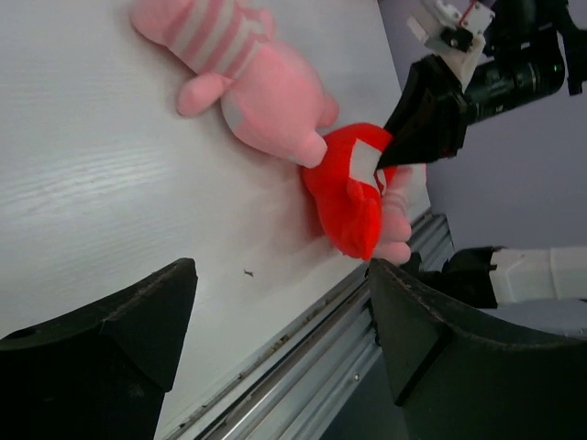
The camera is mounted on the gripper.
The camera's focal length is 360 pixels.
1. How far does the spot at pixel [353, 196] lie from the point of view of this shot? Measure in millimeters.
356
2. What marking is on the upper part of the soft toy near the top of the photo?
lighter and darker pink stripes
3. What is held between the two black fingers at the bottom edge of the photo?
nothing
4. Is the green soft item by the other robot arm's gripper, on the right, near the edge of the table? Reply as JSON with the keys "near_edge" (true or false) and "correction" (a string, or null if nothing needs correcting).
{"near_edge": true, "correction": "The soft item by the other arm's gripper is red and white, not green."}
